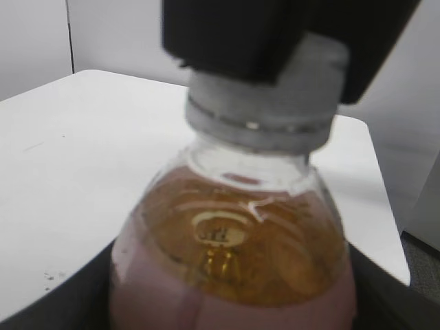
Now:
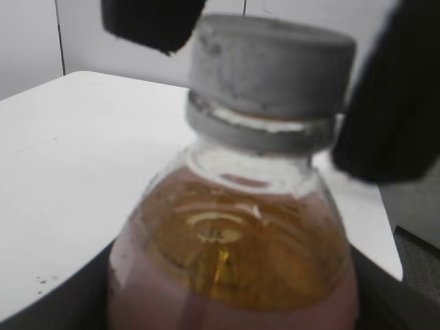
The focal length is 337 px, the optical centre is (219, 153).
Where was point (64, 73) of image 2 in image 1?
[73, 72]
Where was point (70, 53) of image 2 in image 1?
[79, 52]
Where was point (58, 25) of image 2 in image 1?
[69, 23]
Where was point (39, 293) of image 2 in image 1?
[46, 289]
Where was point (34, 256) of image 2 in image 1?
[42, 251]
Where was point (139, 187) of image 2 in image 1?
[146, 185]
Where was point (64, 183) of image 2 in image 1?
[72, 180]
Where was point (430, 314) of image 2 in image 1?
on the gripper
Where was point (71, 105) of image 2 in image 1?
[79, 103]
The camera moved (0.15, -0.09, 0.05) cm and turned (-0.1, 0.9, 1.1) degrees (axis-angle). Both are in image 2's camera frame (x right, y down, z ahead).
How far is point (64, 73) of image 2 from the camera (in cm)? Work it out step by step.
Match in image 1: (73, 72)
Lens distortion: small
Corrected for the turn = (73, 72) rotated by (0.1, -0.9, -1.1) degrees = (65, 74)
Disparity in x = 65 - 64 = 1 px, too small to triangulate
Depth ~ 72.0 cm
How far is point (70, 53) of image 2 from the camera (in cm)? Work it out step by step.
Match in image 1: (79, 52)
Lens distortion: small
Corrected for the turn = (79, 52) rotated by (0.1, -0.9, -1.1) degrees = (71, 53)
Disparity in x = 71 - 70 = 1 px, too small to triangulate
Depth ~ 70.1 cm
